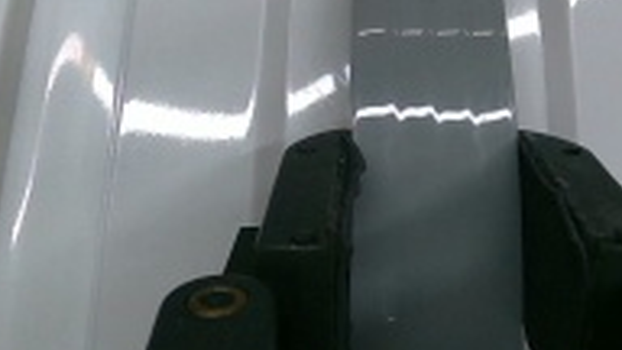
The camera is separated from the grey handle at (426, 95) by 3.8in.
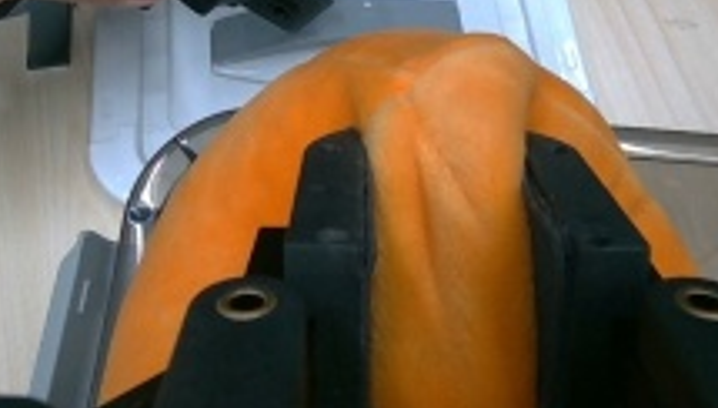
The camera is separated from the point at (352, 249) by 3.0in.
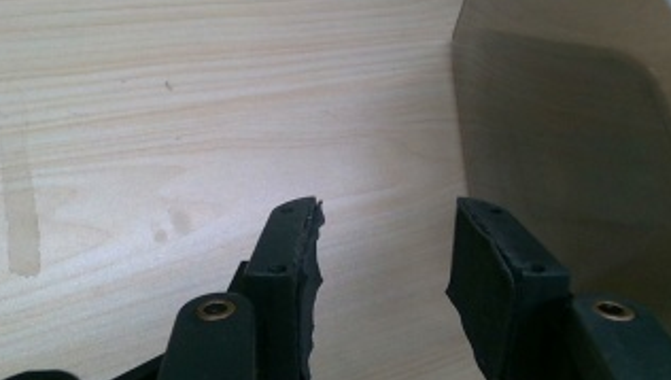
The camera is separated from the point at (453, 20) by 10.3in.
